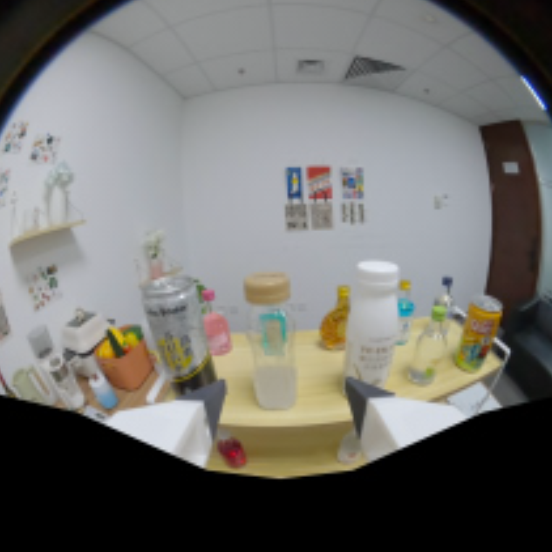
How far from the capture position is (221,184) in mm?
1882

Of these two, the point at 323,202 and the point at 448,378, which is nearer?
the point at 448,378

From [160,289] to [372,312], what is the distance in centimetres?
18.5

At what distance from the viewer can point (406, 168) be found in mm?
1743

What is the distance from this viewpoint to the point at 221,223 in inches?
77.93

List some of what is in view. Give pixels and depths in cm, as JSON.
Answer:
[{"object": "cork-lidded jar", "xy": [270, 341], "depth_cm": 18.9}, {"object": "cork lid", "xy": [268, 289], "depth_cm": 17.8}, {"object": "shelf", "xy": [302, 417], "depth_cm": 20.3}, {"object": "dark can", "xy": [171, 336], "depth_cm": 18.3}]

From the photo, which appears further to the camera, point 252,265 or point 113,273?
point 252,265

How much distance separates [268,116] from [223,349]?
2.063 meters

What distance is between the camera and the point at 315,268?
6.745ft

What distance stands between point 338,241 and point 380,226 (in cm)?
43.3

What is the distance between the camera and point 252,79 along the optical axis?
1485 mm

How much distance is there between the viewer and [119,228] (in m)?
1.060

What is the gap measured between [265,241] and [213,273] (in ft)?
1.909

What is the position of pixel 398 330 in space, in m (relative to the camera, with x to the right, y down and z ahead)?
(0.180, 0.081, 0.295)

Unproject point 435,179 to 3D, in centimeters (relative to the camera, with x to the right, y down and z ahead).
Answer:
(161.9, -98.4, 174.0)

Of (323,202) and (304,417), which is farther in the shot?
(323,202)

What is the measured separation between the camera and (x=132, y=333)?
0.683 metres

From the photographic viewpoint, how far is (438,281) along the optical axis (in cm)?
203.6
